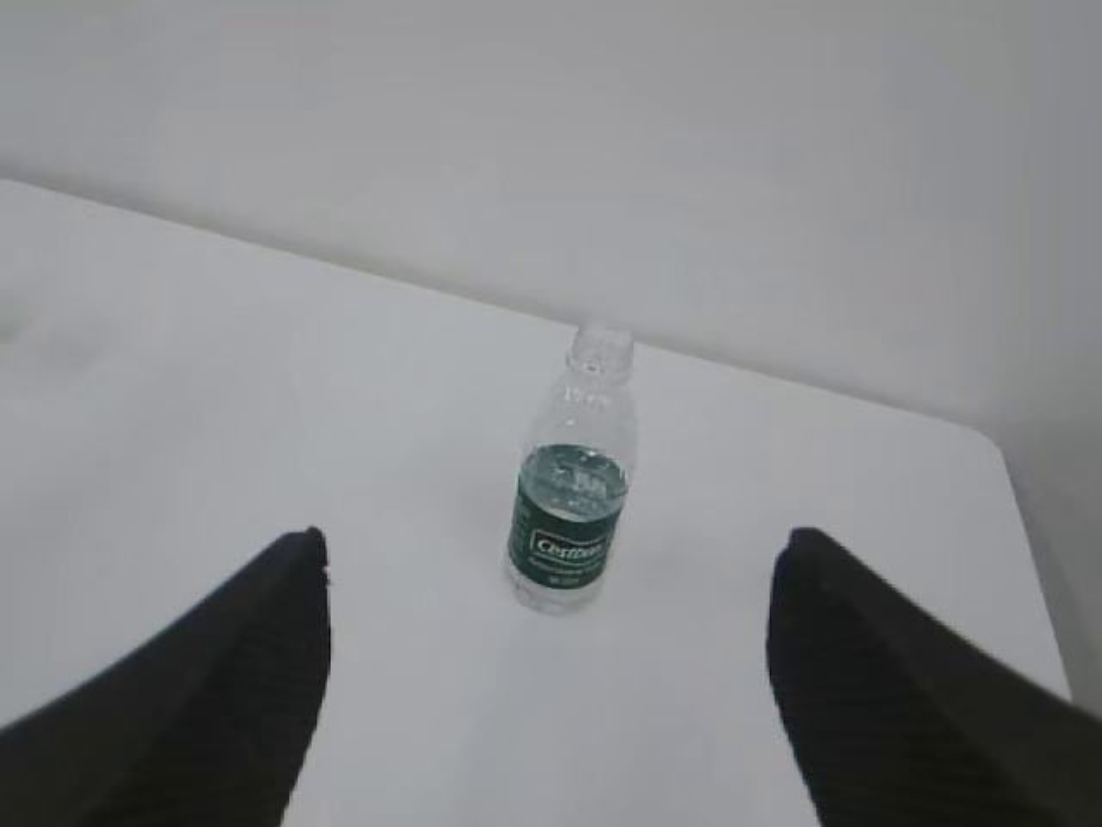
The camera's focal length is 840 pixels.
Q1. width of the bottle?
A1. It measures about 2.3 inches.

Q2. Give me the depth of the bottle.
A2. 16.7 inches.

